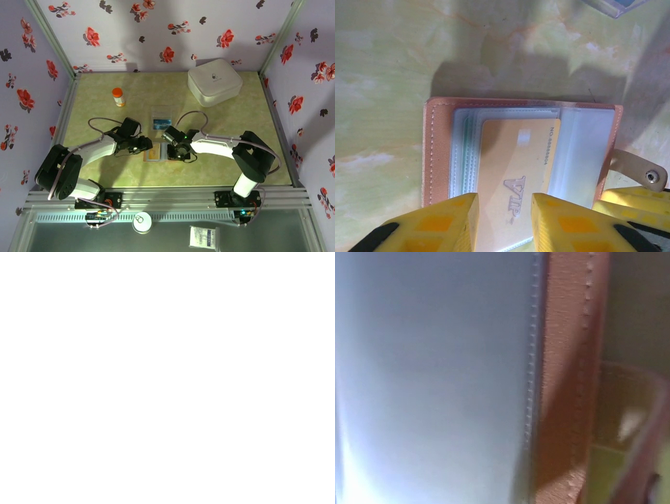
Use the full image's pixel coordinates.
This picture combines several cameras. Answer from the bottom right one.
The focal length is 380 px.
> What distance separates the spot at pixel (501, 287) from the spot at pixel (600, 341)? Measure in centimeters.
~2.4 cm.
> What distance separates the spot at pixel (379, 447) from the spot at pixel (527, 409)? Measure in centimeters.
~4.1 cm.
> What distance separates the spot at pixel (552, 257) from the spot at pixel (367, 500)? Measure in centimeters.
~8.1 cm.
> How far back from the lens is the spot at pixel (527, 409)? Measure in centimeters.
~8.6 cm.
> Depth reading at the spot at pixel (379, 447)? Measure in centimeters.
~9.9 cm.
